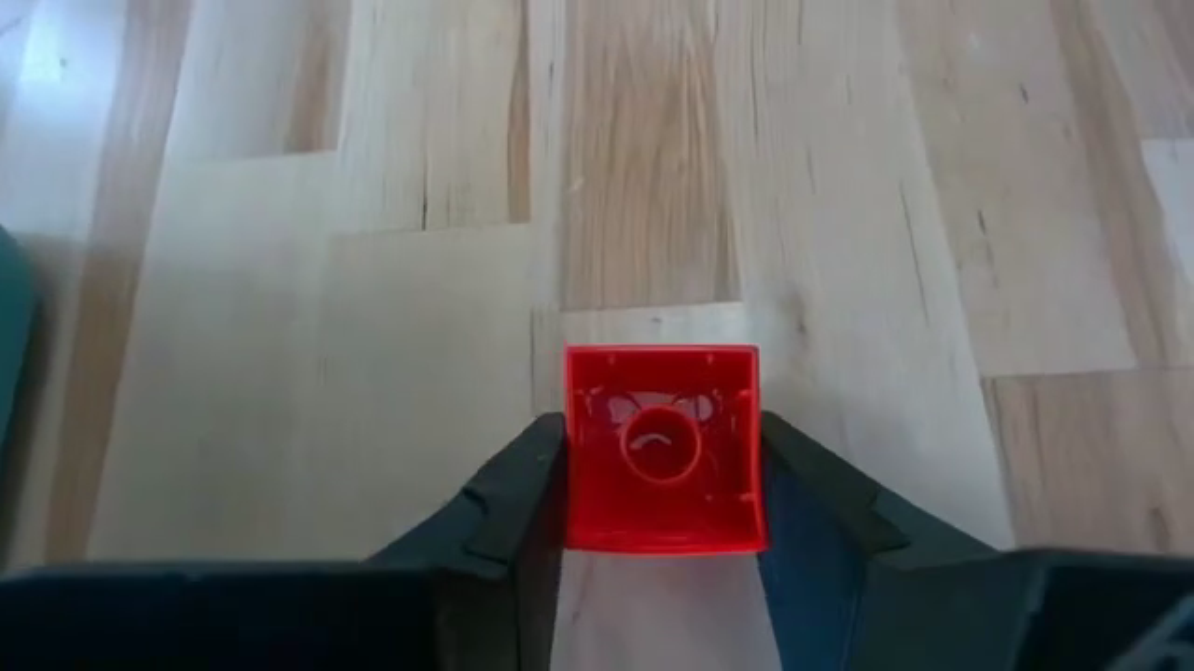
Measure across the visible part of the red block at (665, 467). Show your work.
Physical span ≈ 3.2 cm
Opposite edges: (664, 347), (667, 553)
Span in the image = √((667 − 664)² + (553 − 347)²) = 206 px
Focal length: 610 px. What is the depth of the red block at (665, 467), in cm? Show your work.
Depth = focal length × physical span / span in the image = 610 × 3.2 / 206 = 9.5 cm
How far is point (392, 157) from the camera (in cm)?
13.9
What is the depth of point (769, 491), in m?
0.085
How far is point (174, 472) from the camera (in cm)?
12.2
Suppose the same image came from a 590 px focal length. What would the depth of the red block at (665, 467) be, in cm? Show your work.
Depth = focal length × physical span / span in the image = 590 × 3.2 / 206 = 9.2 cm
